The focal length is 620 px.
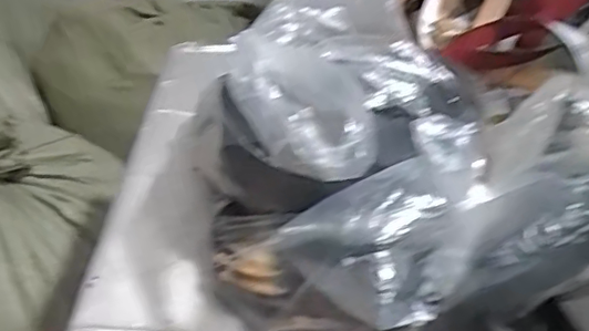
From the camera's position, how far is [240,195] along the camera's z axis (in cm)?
43.4

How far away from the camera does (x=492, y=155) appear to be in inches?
16.75

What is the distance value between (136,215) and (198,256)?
0.07 meters

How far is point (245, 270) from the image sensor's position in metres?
0.42

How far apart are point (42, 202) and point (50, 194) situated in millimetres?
33

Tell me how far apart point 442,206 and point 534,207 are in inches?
1.88

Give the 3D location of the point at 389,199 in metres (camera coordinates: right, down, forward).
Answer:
(0.055, 0.021, 0.379)

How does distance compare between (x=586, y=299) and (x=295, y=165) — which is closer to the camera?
(x=295, y=165)

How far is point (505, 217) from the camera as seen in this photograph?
1.236 feet

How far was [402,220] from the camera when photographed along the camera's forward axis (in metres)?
0.37

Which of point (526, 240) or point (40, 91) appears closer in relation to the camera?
point (526, 240)

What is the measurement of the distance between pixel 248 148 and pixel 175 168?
147 mm

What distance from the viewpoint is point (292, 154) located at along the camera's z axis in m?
0.32

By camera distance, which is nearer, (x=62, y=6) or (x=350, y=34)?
(x=350, y=34)

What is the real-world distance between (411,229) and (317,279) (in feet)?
0.20

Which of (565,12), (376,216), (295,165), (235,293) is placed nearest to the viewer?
(295,165)

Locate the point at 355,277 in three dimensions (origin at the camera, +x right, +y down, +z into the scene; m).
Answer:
(0.034, 0.064, 0.359)

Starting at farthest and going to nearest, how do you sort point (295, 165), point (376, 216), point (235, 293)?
1. point (235, 293)
2. point (376, 216)
3. point (295, 165)

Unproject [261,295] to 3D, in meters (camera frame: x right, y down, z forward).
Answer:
(-0.023, 0.087, 0.417)

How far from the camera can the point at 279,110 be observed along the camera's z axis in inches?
13.04

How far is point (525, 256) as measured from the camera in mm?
339

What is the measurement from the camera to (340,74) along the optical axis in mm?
407

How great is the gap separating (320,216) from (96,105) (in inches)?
37.79
